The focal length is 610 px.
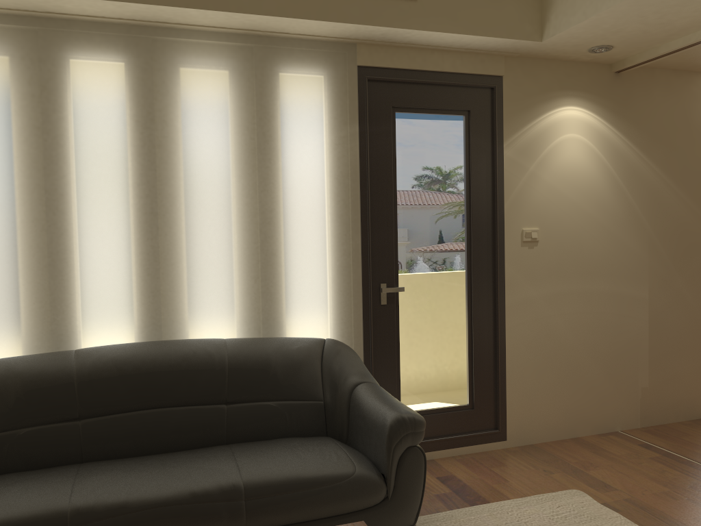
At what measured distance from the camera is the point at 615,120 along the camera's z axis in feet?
14.0

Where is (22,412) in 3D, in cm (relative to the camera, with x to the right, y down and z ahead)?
(-148, 67, 274)

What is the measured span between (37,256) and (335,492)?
1921mm

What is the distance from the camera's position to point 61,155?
3.13 meters

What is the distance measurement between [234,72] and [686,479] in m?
3.48

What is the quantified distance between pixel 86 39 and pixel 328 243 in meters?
1.69

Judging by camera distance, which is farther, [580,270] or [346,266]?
[580,270]

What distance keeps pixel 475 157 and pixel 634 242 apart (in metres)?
1.40

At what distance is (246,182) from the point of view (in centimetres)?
344

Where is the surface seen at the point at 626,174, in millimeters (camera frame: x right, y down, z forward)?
(1963, -625, 4314)

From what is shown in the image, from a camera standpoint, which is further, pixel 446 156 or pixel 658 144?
pixel 658 144

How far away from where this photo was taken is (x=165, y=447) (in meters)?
2.92

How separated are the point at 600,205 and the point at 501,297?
3.31ft

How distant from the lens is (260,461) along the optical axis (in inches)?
104

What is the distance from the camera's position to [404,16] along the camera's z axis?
11.2 ft

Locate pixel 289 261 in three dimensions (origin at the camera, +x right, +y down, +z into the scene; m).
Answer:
(-0.35, -0.01, 3.54)

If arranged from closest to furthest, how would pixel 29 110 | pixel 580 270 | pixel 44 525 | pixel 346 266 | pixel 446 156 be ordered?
pixel 44 525
pixel 29 110
pixel 346 266
pixel 446 156
pixel 580 270

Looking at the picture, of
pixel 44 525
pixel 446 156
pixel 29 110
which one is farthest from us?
pixel 446 156

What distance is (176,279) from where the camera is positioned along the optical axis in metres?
3.34

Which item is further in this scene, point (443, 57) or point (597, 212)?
point (597, 212)

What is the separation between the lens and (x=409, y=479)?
8.84ft

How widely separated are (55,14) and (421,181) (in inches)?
87.6

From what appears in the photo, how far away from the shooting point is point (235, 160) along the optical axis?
3418 millimetres
